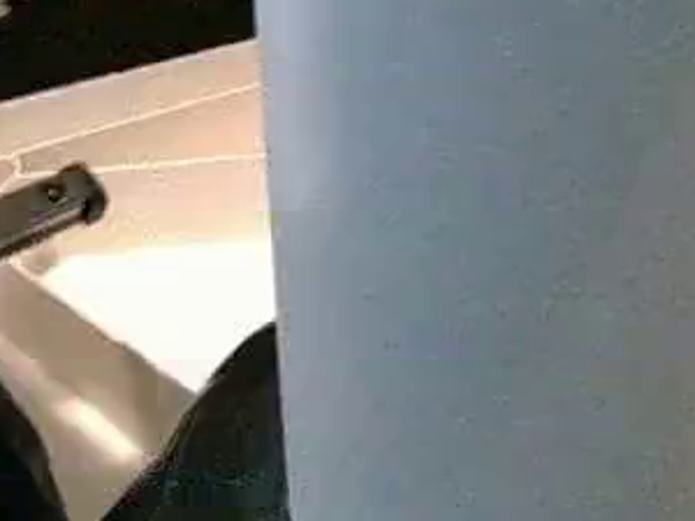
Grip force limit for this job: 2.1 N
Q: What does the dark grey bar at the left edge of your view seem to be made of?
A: It seems to be made of metal or hard plastic.
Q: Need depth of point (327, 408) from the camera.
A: about 6.0 centimetres
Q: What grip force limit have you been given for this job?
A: 2.1 N
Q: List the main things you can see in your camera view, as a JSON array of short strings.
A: ["large flat blue-grey surface", "dark grey bar", "pale beige surface with light lines", "bright white patch", "dark rounded shapes"]
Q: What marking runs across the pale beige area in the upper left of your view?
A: Thin, light-coloured lines
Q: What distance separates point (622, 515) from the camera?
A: about 5.5 centimetres
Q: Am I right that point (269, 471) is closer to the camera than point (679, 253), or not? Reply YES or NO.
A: NO
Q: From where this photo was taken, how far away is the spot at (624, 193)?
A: about 4.6 centimetres
